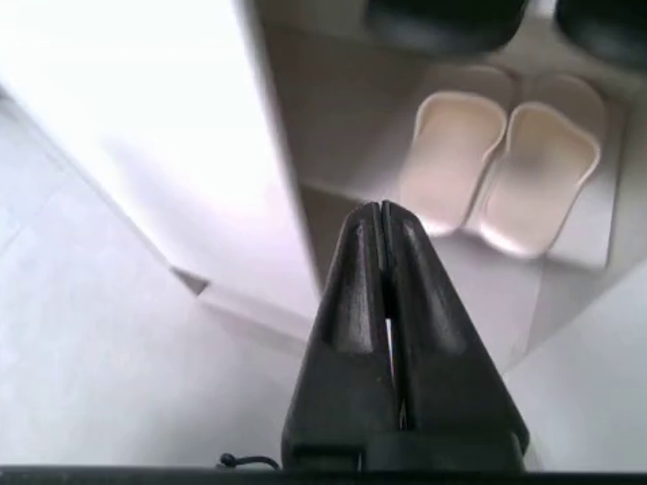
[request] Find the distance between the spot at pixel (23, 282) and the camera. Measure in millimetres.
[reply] 936 millimetres
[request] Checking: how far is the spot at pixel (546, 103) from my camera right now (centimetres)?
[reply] 43.4 centimetres
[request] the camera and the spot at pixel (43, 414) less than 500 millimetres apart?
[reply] no
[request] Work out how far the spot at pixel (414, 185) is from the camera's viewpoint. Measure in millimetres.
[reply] 455 millimetres
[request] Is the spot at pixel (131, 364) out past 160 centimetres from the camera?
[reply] no
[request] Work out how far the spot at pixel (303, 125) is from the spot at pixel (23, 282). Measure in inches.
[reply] 29.5 inches
